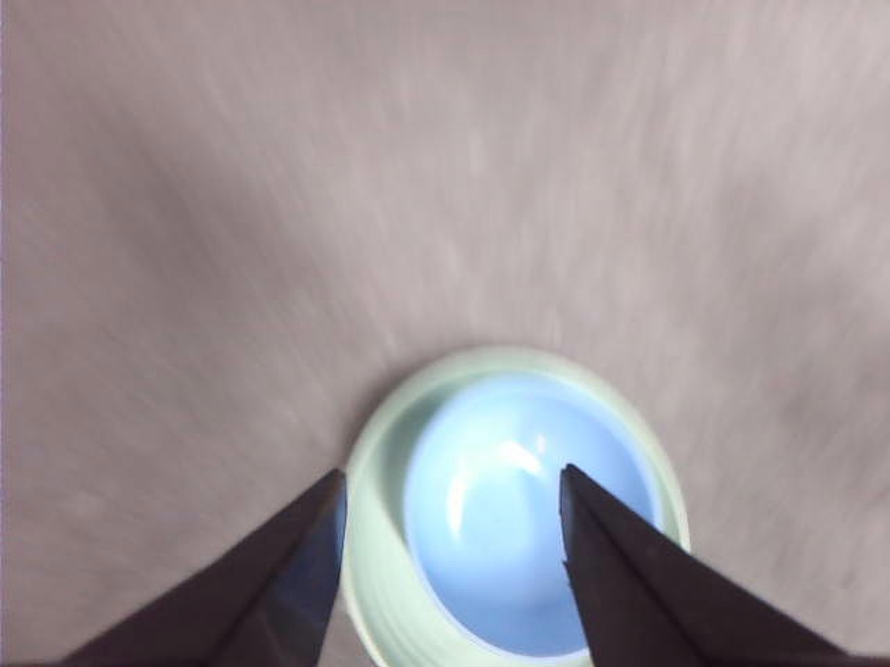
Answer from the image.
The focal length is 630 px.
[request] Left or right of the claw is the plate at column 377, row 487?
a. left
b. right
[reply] a.
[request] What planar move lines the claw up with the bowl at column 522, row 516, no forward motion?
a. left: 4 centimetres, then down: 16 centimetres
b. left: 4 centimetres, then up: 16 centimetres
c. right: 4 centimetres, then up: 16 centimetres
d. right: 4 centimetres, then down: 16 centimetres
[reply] d.
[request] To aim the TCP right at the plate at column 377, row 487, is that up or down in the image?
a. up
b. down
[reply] b.
